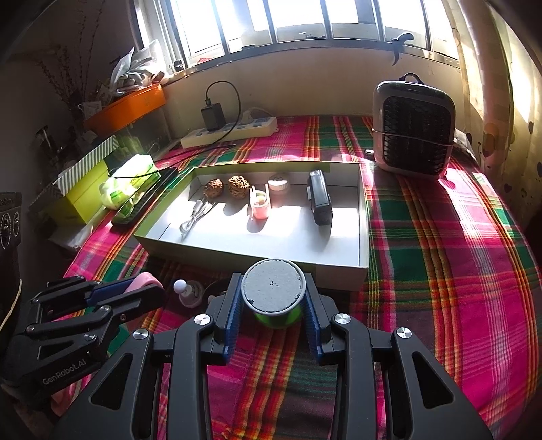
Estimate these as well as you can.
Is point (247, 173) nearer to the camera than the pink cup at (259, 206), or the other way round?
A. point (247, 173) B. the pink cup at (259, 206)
B
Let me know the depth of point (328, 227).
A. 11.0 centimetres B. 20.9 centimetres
B
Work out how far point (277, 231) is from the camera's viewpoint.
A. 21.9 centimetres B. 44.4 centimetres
A
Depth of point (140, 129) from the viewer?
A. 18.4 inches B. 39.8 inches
A
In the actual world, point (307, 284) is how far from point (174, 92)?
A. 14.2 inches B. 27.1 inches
B
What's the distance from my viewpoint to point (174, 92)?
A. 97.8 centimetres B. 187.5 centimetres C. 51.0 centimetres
C
